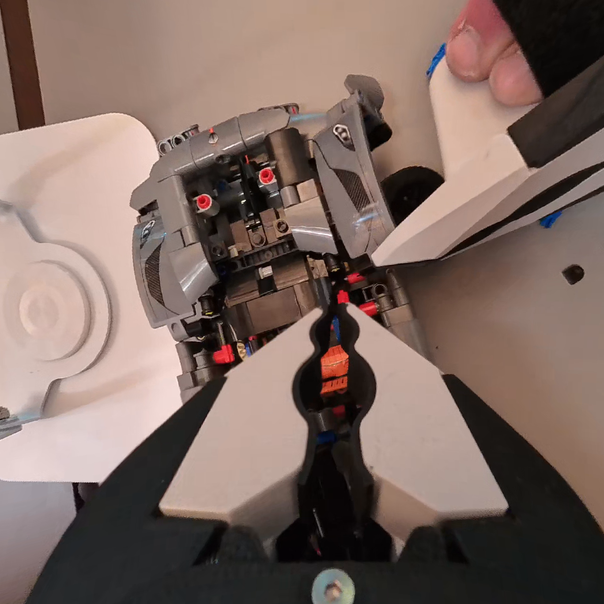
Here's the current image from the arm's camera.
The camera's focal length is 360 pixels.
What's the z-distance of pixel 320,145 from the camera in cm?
roughly 15.7 centimeters

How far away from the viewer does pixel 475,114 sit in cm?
roughly 12.0 centimeters

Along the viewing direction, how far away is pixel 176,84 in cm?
roughly 23.4 centimeters

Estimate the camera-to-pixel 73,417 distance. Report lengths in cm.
roughly 24.2 centimeters

